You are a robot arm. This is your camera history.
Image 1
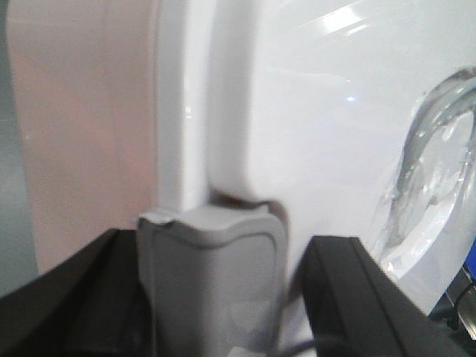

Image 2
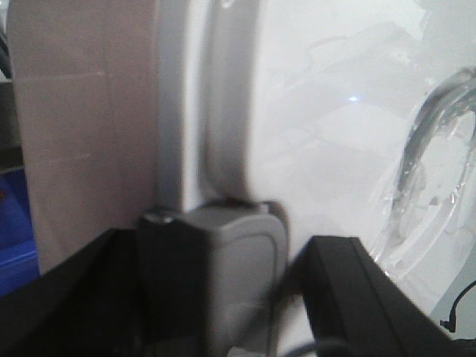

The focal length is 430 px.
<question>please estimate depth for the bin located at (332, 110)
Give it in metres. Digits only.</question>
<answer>0.112</answer>
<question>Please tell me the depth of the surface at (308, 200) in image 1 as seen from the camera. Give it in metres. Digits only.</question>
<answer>0.115</answer>
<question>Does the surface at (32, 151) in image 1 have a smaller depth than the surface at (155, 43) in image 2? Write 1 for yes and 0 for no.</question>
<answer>0</answer>
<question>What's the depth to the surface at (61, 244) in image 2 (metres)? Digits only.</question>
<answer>0.126</answer>
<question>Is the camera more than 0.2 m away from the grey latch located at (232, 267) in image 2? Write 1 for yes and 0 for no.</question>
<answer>0</answer>
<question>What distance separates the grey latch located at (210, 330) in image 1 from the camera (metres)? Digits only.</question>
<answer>0.094</answer>
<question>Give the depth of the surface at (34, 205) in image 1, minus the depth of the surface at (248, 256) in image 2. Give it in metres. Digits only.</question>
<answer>0.054</answer>
